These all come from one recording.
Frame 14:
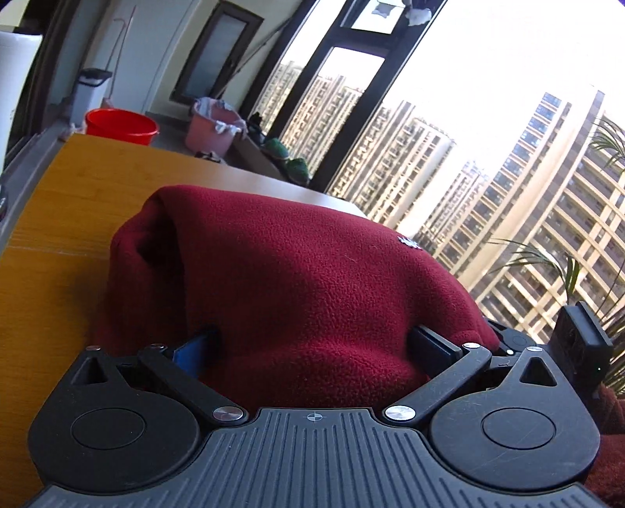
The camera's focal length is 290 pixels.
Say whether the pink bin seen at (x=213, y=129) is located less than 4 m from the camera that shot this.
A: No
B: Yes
B: Yes
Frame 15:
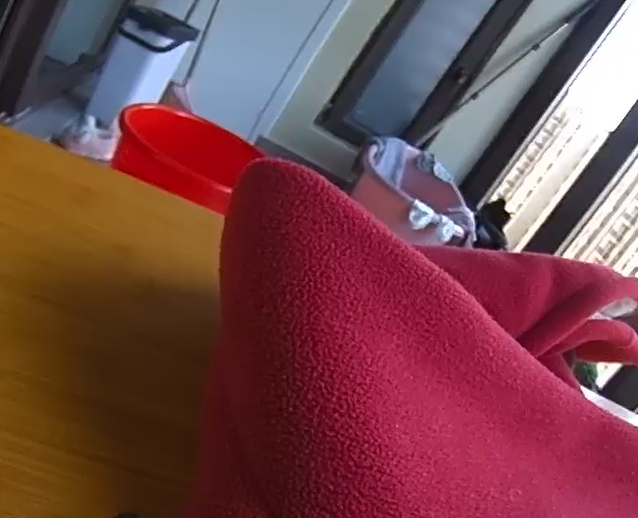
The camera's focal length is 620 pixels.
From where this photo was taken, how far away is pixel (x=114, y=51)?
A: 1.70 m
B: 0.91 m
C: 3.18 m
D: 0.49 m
A: 1.70 m
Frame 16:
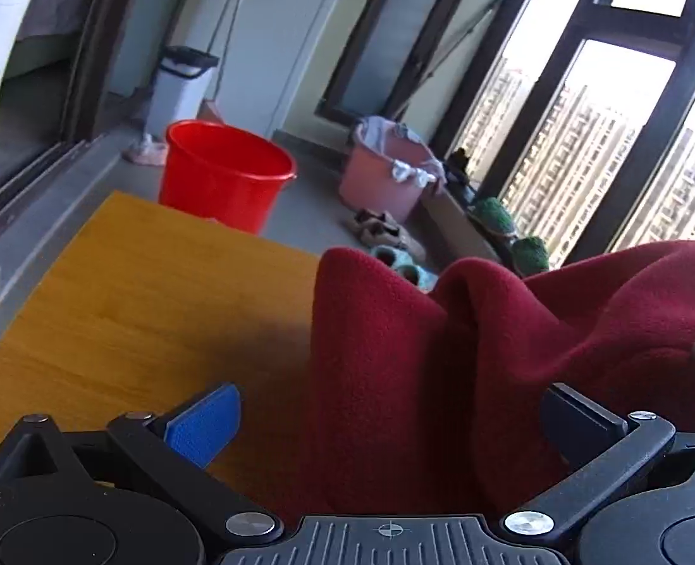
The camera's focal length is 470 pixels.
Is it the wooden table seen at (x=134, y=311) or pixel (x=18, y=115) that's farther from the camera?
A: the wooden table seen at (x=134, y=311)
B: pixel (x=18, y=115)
B: pixel (x=18, y=115)
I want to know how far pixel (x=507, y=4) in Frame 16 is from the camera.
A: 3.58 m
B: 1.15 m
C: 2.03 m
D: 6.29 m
C: 2.03 m
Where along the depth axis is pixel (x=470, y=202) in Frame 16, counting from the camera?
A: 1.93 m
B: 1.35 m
A: 1.93 m
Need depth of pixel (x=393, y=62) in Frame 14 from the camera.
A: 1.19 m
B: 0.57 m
A: 1.19 m
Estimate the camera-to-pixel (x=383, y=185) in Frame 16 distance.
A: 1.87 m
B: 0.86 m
A: 1.87 m
